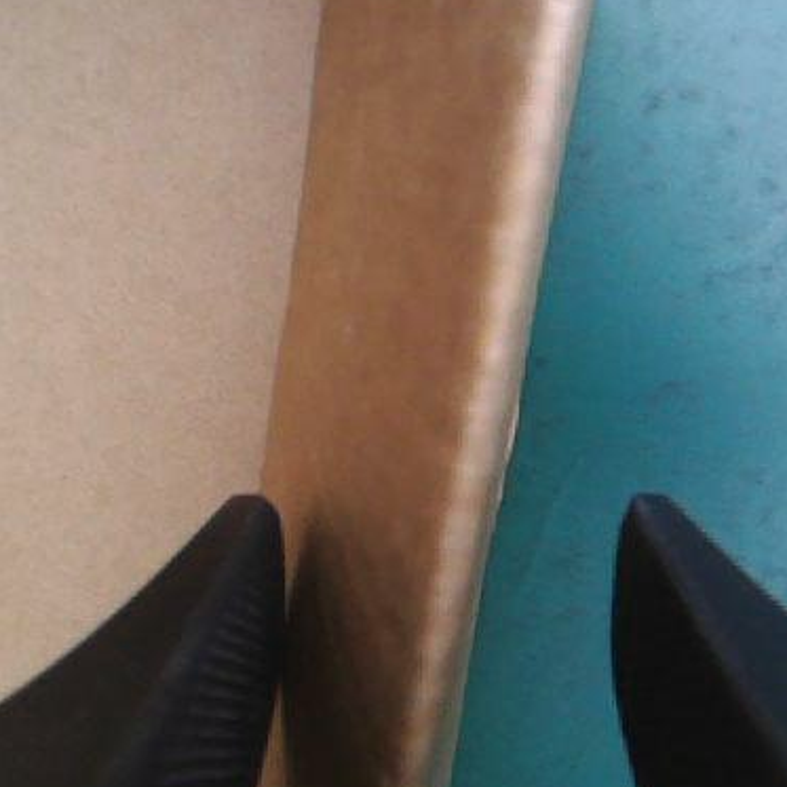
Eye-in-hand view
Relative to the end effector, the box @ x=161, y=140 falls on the left.
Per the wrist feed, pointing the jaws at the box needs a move up.
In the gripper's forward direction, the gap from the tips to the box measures 8.1 cm.
